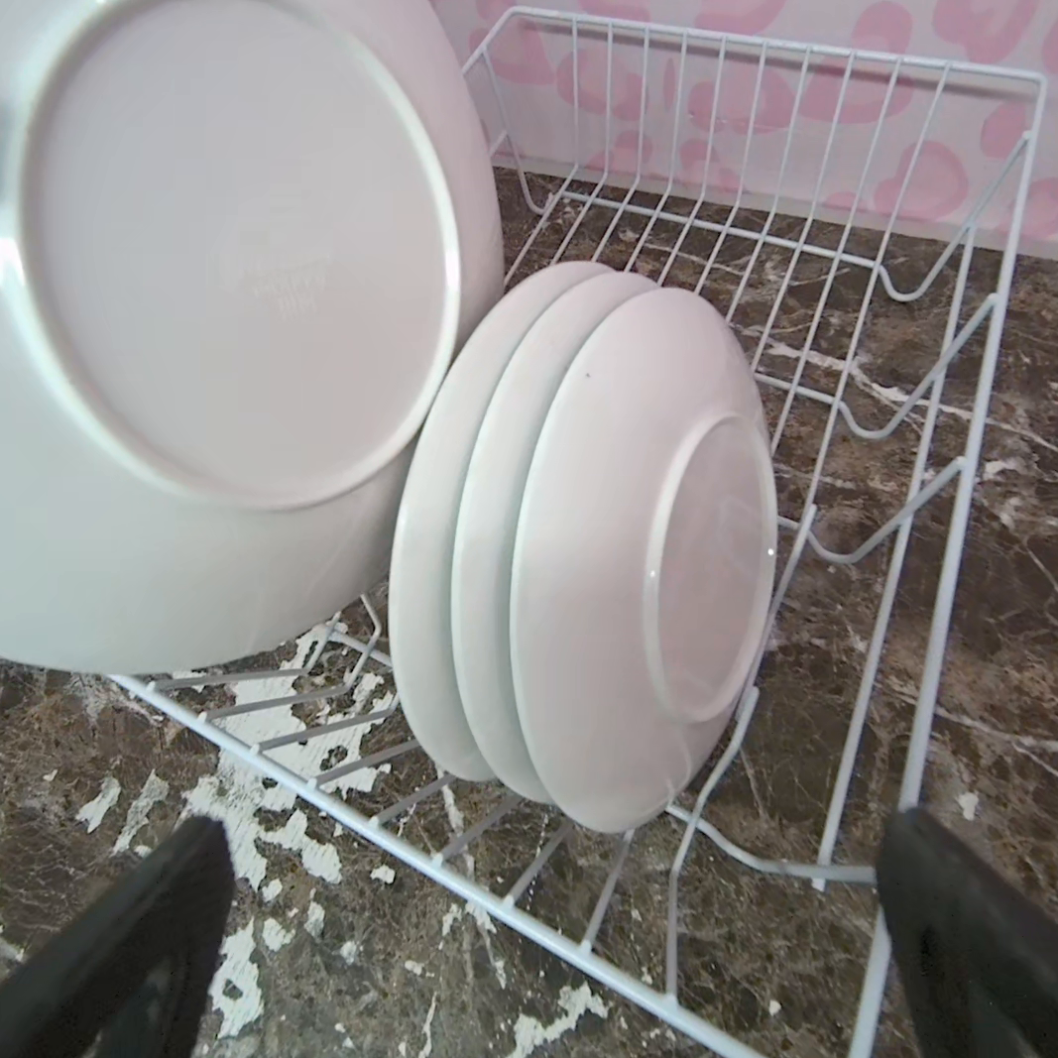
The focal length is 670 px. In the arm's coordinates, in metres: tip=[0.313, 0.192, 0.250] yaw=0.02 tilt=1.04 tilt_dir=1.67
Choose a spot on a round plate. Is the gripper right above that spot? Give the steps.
Round plate: pixel (645, 535)
Where the gripper would land: (614, 901)
Offset right in the image ~ 0.022 m
Offset up in the image ~ 0.088 m
Image right, in the arm's axes = (cos(yaw), sin(yaw)) = (cos(0.02), sin(0.02)) = (1.000, 0.020)
Image up, in the arm's axes = (-sin(yaw), cos(yaw)) = (-0.020, 1.000)
Move = offset right * image right + offset up * image up = 0.022 * (1.000, 0.020) + 0.088 * (-0.020, 1.000) = (0.020, 0.088) m
Target = tip + move = (0.313, 0.192) + (0.020, 0.088) = (0.333, 0.280) m
Distance to move = sqrt(0.020**2 + 0.088**2) = 0.090 m
Lined up (within 0.02 m)? 0.090 >= 0.02, so no
